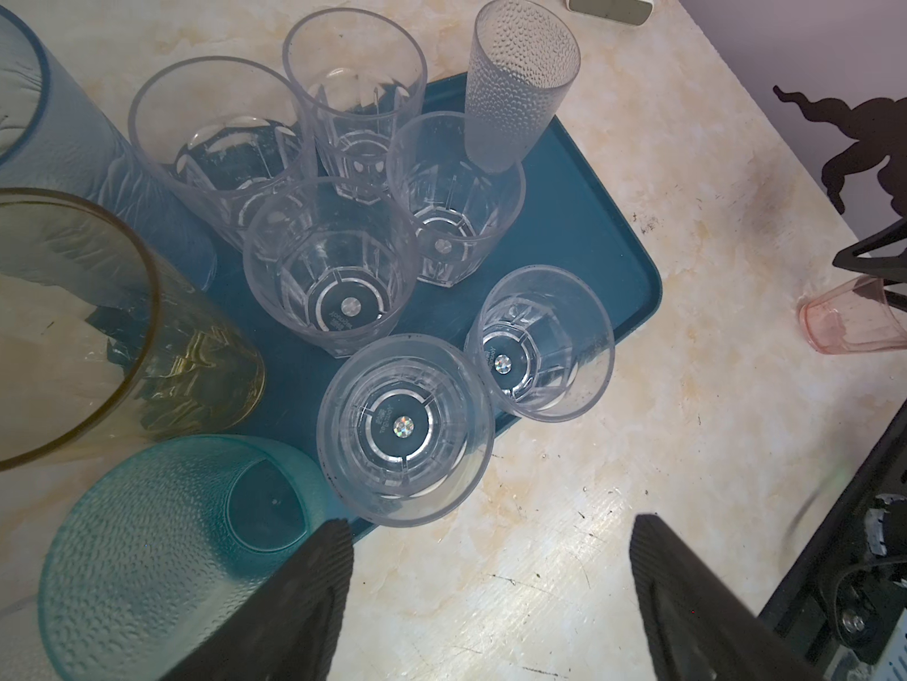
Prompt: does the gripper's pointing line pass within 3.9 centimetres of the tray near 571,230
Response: No.

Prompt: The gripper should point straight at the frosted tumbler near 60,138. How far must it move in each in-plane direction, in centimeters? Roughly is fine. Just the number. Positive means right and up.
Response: (-15, 8)

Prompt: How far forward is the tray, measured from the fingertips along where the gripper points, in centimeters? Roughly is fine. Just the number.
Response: 29

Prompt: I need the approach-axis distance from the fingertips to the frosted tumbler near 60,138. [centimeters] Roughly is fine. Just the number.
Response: 8

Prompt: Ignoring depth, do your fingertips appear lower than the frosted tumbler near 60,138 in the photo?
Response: Yes.

